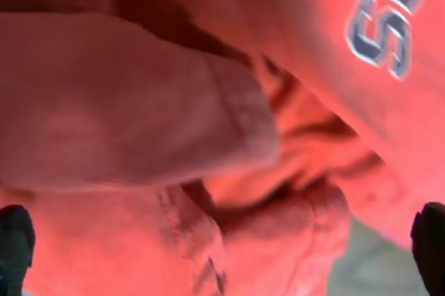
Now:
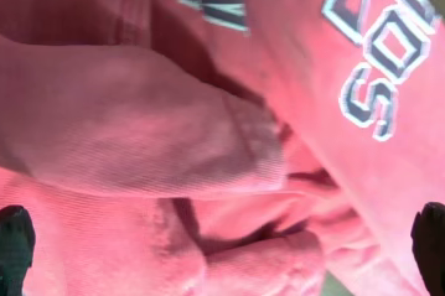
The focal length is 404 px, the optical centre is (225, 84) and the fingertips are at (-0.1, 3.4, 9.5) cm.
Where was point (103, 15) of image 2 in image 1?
out of view
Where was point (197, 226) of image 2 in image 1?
[208, 195]
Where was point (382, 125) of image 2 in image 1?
[397, 61]
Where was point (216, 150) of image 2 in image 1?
[199, 130]
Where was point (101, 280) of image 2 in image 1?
[108, 271]
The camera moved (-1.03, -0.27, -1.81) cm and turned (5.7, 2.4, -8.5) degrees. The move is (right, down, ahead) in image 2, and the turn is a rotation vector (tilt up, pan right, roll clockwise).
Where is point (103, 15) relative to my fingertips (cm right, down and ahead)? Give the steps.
Match in image 1: out of view, so can't triangulate
Depth ≈ 12.5 cm
Right of the camera = (x - centre x) * depth / focal length = (103 - 225) * 12.5 / 404 = -3.8 cm
Down from the camera = (y - centre y) * depth / focal length = (15 - 84) * 12.5 / 404 = -2.1 cm
From the fingertips = (right, down, depth) - fingertips = (-3.8, -2.1, 12.5) - (-0.1, 3.4, 9.5) = (-3.7, -5.5, 3.0) cm
Between the fingers? no
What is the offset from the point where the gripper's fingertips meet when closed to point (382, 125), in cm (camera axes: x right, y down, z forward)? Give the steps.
Match in image 1: (397, 61)
Lens distortion: small
Corrected for the turn = (397, 61) rotated by (-5.7, -2.4, 8.5) degrees = (376, 125)
Shift in x = 376 - 382 = -6 px, too small to triangulate
Depth ≈ 23.0 cm
Right of the camera = (x - centre x) * depth / focal length = (382 - 225) * 23.0 / 404 = 8.9 cm
Down from the camera = (y - centre y) * depth / focal length = (125 - 84) * 23.0 / 404 = 2.3 cm
From the fingertips = (right, down, depth) - fingertips = (8.9, 2.3, 23.0) - (-0.1, 3.4, 9.5) = (9.0, -1.1, 13.5) cm
Between the fingers? no
